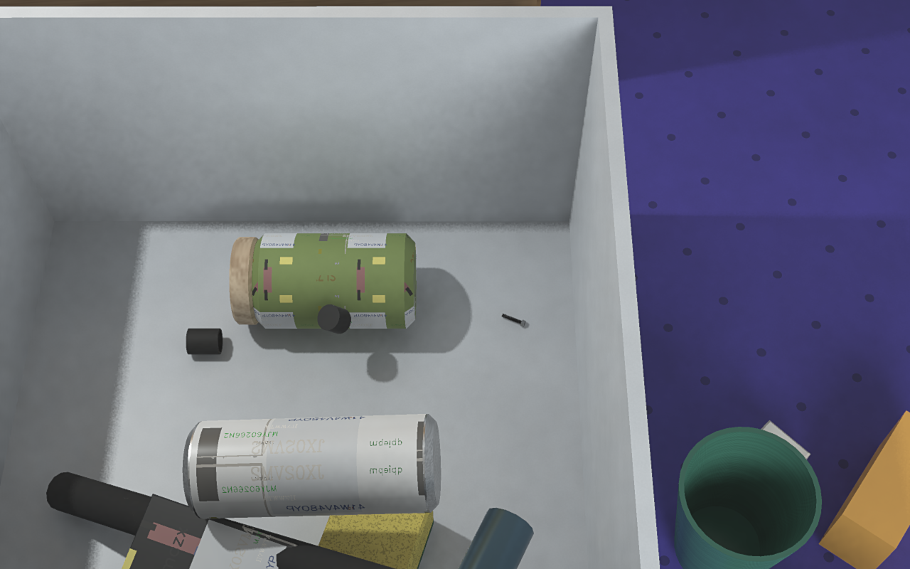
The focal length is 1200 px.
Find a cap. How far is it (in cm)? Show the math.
Location: (204, 341)
Endpoints: (185, 341), (222, 341)
Size in the image = 222 - 185 = 37 px
Actual size: about 2.5 cm
Depth = focal length * actual size / size in the image = 1200 * 2.5 / 37 = 81.1 cm
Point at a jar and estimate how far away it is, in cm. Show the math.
Location: (323, 277)
Endpoints: (229, 280), (416, 280)
Size in the image = 416 - 229 = 187 px
Actual size: about 12.4 cm
Depth = focal length * actual size / size in the image = 1200 * 12.4 / 187 = 79.6 cm
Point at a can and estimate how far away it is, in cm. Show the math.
Location: (313, 466)
Endpoints: (182, 469), (440, 463)
Size in the image = sqrt((440 - 182)^2 + (469 - 463)^2) = 258 px
Actual size: about 13.6 cm
Depth = focal length * actual size / size in the image = 1200 * 13.6 / 258 = 63.3 cm
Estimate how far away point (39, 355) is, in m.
0.84
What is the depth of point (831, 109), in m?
0.95
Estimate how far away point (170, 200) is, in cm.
87.1
